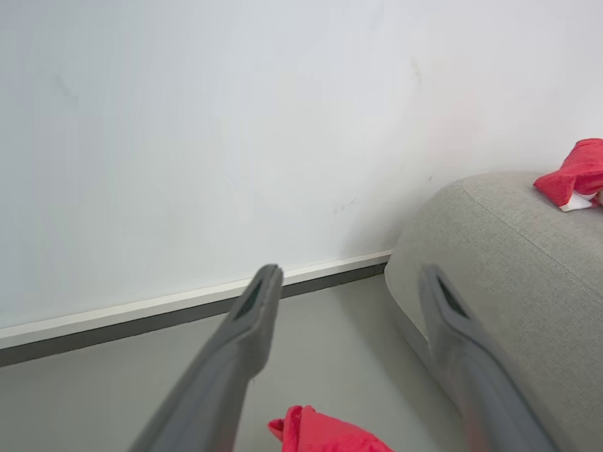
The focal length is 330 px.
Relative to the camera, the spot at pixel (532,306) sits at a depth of 357 mm.
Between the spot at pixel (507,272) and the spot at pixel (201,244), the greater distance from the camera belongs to the spot at pixel (201,244).
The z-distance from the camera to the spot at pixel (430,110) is 541 mm.
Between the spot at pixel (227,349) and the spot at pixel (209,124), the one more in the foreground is the spot at pixel (227,349).
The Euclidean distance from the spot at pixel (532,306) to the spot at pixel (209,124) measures 437 mm.
